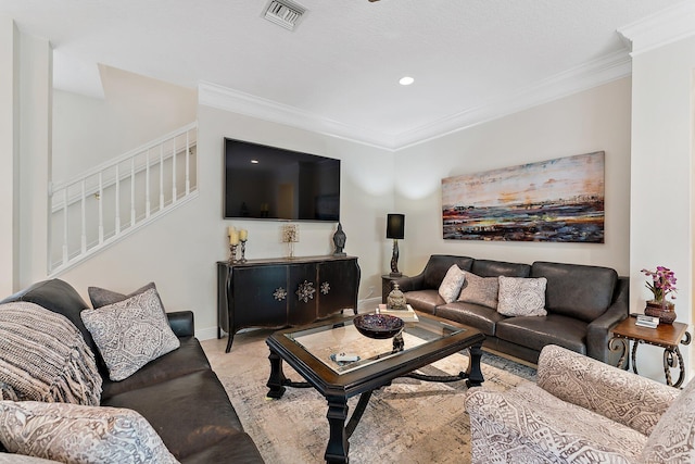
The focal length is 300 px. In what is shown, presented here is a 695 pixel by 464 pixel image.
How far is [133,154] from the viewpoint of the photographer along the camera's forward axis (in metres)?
2.87

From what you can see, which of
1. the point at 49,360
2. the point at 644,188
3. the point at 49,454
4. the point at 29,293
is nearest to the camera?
the point at 49,454

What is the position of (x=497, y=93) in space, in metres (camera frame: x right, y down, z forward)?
(1.65, -1.52, 3.27)

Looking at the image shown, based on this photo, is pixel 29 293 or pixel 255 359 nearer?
pixel 29 293

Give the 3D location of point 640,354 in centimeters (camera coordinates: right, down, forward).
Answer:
(220, 92, 224)

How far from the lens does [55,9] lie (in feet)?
6.73

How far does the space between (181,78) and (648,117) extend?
403cm

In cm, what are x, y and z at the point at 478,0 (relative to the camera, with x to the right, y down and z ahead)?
(84, -149, 192)

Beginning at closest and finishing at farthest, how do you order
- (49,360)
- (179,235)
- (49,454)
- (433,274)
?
(49,454)
(49,360)
(179,235)
(433,274)

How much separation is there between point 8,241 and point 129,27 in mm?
1808

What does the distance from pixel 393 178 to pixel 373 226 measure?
2.95 ft

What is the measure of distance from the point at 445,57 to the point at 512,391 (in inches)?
99.8

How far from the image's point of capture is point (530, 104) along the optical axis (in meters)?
3.19

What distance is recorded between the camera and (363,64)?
2680 mm

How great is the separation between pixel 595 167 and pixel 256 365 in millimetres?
3542

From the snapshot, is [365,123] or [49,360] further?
[365,123]

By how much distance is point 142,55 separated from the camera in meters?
2.60

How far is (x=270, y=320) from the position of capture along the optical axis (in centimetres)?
307

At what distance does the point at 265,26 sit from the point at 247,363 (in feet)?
8.93

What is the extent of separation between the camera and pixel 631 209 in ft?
7.53

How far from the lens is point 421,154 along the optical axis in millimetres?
4367

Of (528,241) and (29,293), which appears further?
(528,241)

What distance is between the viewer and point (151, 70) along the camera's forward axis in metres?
2.82
